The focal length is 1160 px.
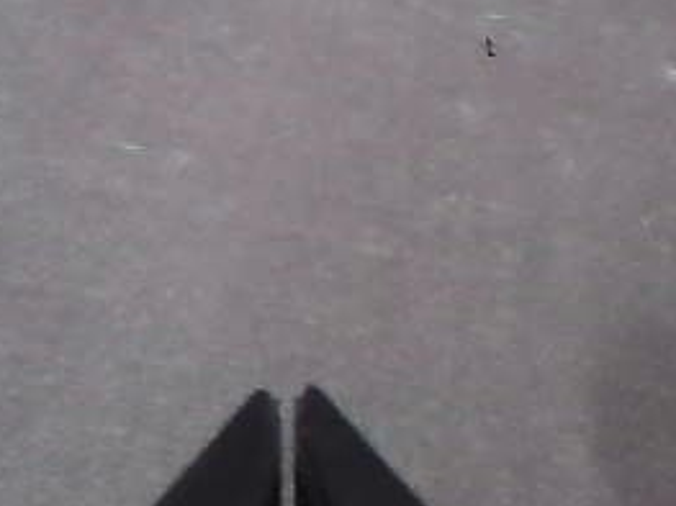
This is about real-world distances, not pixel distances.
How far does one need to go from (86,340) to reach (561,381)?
13.0 centimetres

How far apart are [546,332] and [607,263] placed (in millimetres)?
46

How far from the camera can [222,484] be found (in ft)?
0.347

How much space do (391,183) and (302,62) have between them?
3.19 inches

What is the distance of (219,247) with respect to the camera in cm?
34.8

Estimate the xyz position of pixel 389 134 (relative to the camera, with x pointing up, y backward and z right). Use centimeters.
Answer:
(4.2, -41.4, 1.8)

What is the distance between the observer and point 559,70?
1.560 feet

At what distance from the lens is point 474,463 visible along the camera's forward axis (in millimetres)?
299

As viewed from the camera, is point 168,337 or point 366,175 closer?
point 168,337

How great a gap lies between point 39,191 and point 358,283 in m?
0.102

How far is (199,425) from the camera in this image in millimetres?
292

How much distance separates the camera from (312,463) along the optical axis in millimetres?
112

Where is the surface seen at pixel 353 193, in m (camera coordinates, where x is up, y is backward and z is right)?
(0.019, -0.382, 0.005)

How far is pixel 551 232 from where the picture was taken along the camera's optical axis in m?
0.384

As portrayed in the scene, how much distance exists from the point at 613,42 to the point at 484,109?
9.9cm

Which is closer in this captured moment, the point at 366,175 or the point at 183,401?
the point at 183,401

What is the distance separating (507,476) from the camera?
29.7cm

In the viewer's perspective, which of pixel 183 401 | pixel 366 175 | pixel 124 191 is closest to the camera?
pixel 183 401

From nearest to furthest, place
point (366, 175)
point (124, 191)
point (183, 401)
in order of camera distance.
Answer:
point (183, 401) → point (124, 191) → point (366, 175)

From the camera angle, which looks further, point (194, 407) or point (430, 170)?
point (430, 170)

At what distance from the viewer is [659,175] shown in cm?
42.4

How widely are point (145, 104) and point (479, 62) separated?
0.144 meters

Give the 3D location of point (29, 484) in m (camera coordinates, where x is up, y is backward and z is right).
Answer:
(-0.052, -0.270, -0.070)
